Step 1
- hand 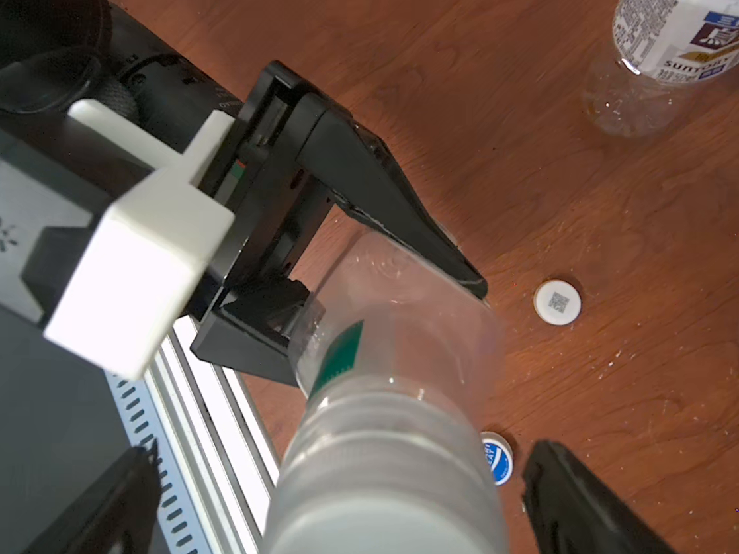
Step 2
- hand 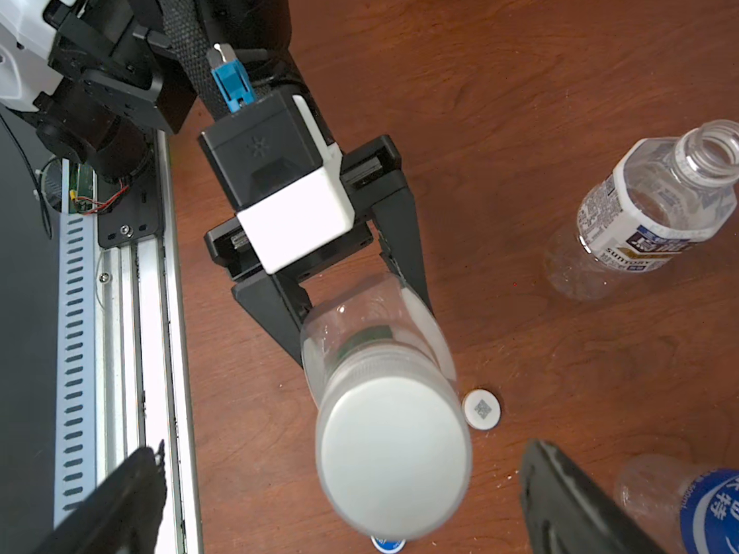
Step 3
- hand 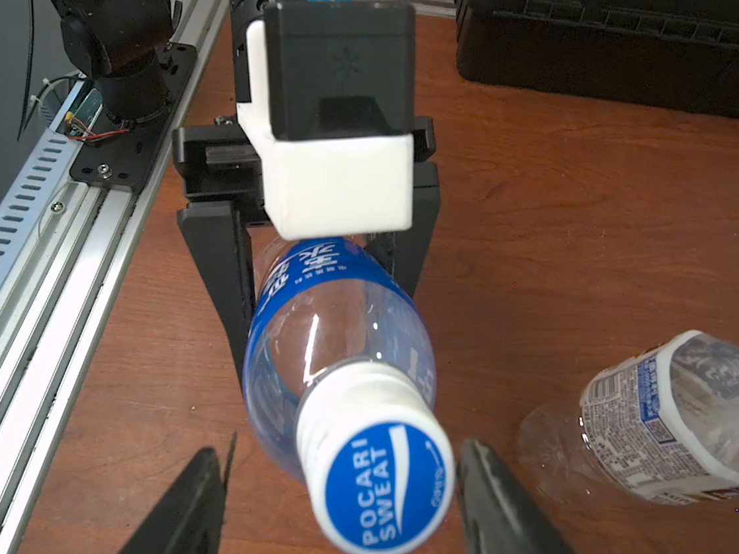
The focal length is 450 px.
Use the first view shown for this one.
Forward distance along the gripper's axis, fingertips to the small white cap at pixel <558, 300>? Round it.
20 cm
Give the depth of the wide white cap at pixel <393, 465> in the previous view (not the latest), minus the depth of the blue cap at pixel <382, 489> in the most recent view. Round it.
3 cm
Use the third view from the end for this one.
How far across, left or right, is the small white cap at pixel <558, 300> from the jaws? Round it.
right by 15 cm
